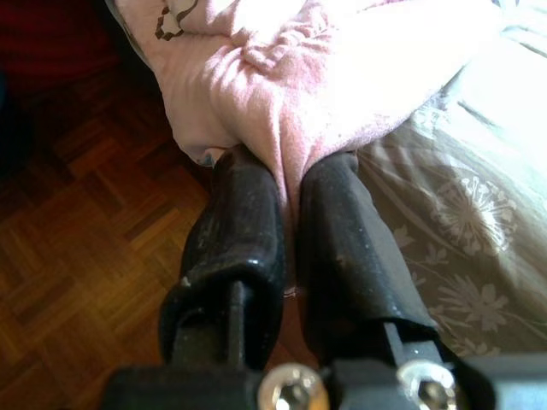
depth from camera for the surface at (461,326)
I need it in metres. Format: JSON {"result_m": 0.449}
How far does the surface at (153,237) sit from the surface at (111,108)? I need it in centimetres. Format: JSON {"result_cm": 38.4}
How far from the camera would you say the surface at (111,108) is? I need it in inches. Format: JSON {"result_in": 36.1}
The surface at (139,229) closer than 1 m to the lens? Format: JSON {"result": true}
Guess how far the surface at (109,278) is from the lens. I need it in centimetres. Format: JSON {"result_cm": 78.4}
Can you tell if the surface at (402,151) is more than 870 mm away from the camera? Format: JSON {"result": false}
